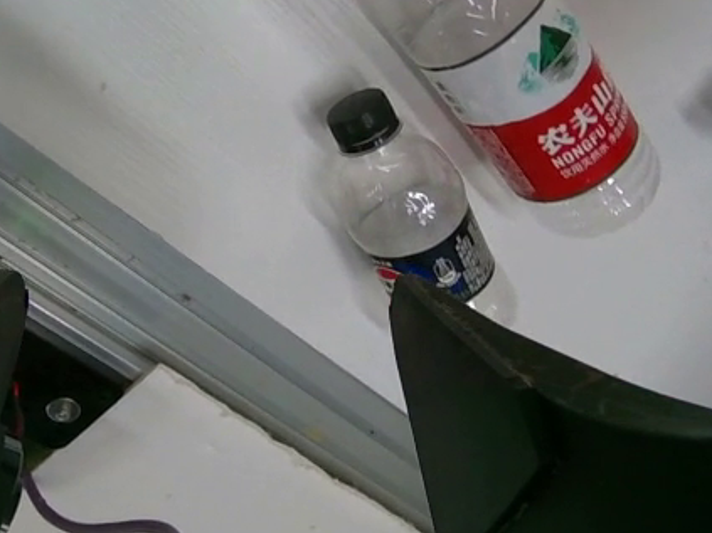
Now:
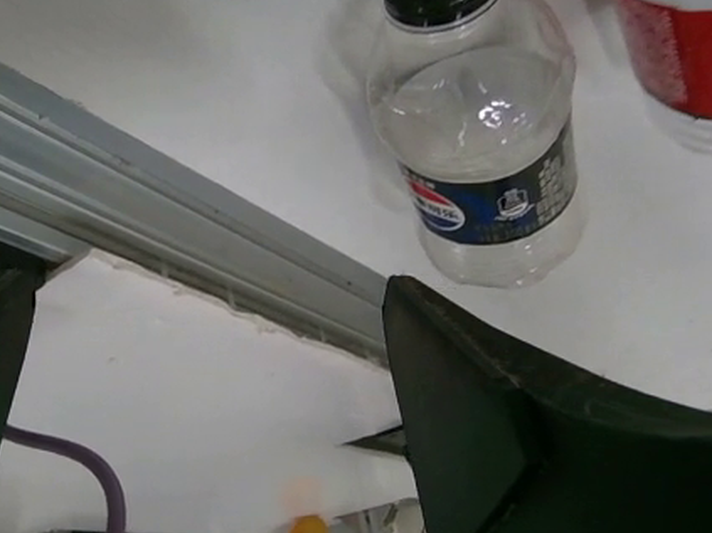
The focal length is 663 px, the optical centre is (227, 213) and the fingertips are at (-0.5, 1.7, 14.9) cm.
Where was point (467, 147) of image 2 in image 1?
[401, 227]
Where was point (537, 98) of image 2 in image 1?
[438, 192]
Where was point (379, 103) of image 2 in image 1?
[347, 211]
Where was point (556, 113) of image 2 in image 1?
[455, 203]
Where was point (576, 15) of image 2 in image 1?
[472, 164]
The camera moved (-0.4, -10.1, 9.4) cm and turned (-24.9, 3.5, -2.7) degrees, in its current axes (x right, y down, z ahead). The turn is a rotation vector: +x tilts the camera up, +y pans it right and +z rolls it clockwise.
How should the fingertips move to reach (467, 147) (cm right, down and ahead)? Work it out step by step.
Same point in image 1: (401, 227)
Lens distortion: small
Without the rotation = (401, 227) rotated by (24.9, -3.5, 2.7) degrees = (377, -67)
Parallax in y = -67 - 147 = -214 px
Pixels from centre = -67 - 213 = -280 px
Depth = (focal length × move down - pixels from centre × move ahead) / parallax = (663 × (-10.1) - (-280) × 9.4) / (-214) = (-6696.3 - (-2632)) / (-214) = -4064.3 / (-214) = 19.0 cm
Right of the camera = (x - centre x) × depth / focal length = (467 - 227) × 19.0 / 663 = 6.9 cm
Down from the camera = (y - centre y) × depth / focal length = (147 - 213) × 19.0 / 663 = -1.9 cm
Offset = (right, down, depth) - fingertips = (6.9, -1.9, 19.0) - (-0.5, 1.7, 14.9) = (7.4, -3.6, 4.1) cm
Would closing now pinch that exact spot? no
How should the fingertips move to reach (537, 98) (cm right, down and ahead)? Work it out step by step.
Same point in image 1: (438, 192)
Lens distortion: small
Without the rotation = (438, 192) rotated by (24.9, -3.5, 2.7) degrees = (423, -106)
Parallax in y = -106 - 98 = -204 px
Pixels from centre = -106 - 213 = -319 px
Depth = (focal length × move down - pixels from centre × move ahead) / parallax = (663 × (-10.1) - (-319) × 9.4) / (-204) = (-6696.3 - (-2998.6)) / (-204) = -3697.7 / (-204) = 18.1 cm
Right of the camera = (x - centre x) × depth / focal length = (537 - 227) × 18.1 / 663 = 8.5 cm
Down from the camera = (y - centre y) × depth / focal length = (98 - 213) × 18.1 / 663 = -3.1 cm
Offset = (right, down, depth) - fingertips = (8.5, -3.1, 18.1) - (-0.5, 1.7, 14.9) = (9.0, -4.8, 3.2) cm
Would closing now pinch that exact spot? no
